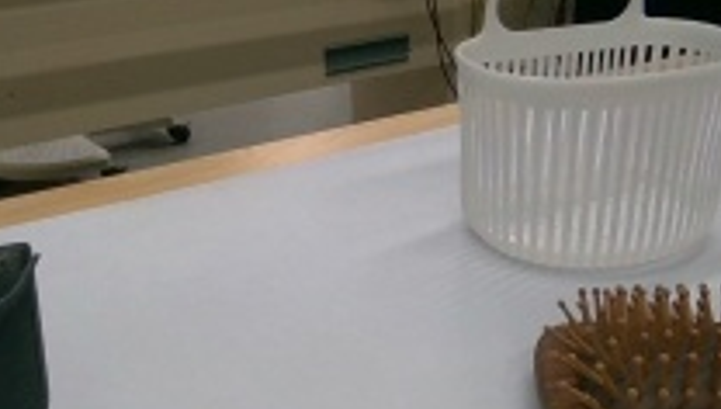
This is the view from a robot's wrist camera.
Q: Depth of the point at x=133, y=362 from the viewer? Give it in cm. Number only.
A: 29.4
Q: Which lies at the greater depth: the point at x=681, y=268 or the point at x=376, y=1?
A: point at x=376, y=1
Q: Out of the point at x=275, y=175 and the point at x=448, y=317, which one is the farther away?
A: point at x=275, y=175
Q: Report the depth value at the point at x=320, y=362. Give it in cm. Number only.
A: 29.2
Q: i need the depth for the point at x=570, y=53
Give it in cm. Number only.
A: 41.5
